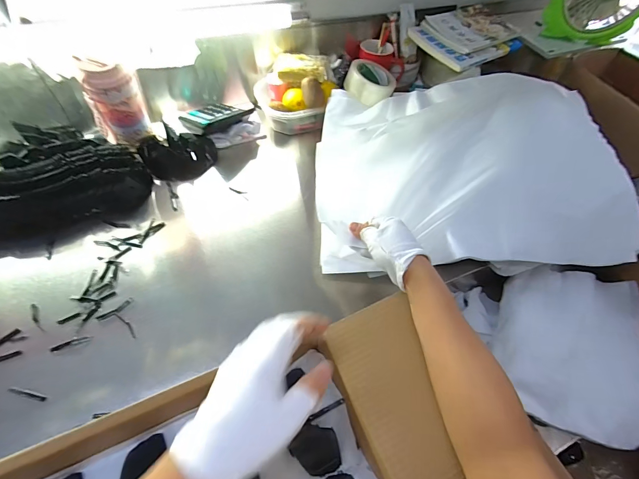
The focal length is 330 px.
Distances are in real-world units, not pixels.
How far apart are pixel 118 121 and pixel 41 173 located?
0.518 ft

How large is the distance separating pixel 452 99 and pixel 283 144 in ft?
1.266

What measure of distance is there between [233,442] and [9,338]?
1.428 ft

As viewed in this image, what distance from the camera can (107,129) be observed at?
65.0 centimetres

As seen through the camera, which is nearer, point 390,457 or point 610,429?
point 390,457

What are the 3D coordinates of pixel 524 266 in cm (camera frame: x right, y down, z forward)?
(37.8, 5.0, 60.0)

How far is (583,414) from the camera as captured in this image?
57.5cm

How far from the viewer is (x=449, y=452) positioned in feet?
1.141

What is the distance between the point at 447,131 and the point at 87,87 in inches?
25.02

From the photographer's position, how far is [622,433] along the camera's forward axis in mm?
574

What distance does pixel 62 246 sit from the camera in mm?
571

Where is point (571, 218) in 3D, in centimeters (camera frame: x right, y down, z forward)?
(43.1, -3.6, 55.5)

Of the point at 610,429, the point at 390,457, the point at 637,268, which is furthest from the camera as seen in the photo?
the point at 637,268

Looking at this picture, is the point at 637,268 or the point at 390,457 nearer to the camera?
the point at 390,457

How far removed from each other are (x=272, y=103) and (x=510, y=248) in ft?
1.856

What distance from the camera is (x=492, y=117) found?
0.623 meters

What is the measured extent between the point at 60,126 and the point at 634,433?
1237 millimetres

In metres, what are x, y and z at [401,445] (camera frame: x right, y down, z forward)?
(0.092, 0.228, 0.365)

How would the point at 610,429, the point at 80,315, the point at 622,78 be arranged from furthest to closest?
the point at 622,78
the point at 610,429
the point at 80,315

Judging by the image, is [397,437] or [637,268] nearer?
[397,437]

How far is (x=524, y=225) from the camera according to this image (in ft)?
1.754

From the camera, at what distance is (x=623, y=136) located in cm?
74.9

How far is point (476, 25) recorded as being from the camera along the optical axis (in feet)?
2.688
